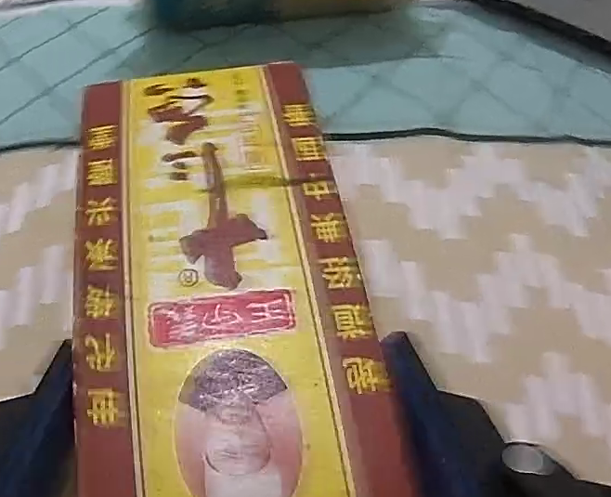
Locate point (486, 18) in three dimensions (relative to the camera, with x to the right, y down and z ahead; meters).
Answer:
(0.077, -0.093, 0.214)

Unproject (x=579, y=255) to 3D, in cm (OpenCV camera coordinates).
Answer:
(8.0, 0.3, 15.2)

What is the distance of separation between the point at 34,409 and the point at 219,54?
13.7cm

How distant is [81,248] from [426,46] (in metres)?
0.144

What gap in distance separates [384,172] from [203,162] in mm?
57

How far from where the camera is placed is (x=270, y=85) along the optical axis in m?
0.143

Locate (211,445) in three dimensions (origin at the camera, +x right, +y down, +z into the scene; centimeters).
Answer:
(-1.6, 3.5, 9.6)

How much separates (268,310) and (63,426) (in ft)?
0.147

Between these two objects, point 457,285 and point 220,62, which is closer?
point 457,285

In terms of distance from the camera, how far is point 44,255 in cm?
13.8

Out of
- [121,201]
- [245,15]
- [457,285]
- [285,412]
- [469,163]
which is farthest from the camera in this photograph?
[245,15]

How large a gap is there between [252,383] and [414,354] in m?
0.033

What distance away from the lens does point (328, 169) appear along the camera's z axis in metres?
0.130

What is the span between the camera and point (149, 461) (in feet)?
0.306

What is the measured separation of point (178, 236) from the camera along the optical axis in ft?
0.385

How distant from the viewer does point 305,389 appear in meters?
0.103

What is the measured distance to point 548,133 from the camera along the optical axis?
17.8 cm

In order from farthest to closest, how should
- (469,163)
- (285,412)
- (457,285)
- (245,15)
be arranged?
(245,15)
(469,163)
(457,285)
(285,412)

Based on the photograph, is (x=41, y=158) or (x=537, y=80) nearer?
(x=41, y=158)

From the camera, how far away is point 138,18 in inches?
7.73

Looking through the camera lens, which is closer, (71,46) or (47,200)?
(47,200)

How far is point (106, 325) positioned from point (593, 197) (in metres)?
0.147

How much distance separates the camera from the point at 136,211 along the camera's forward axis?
12.0cm
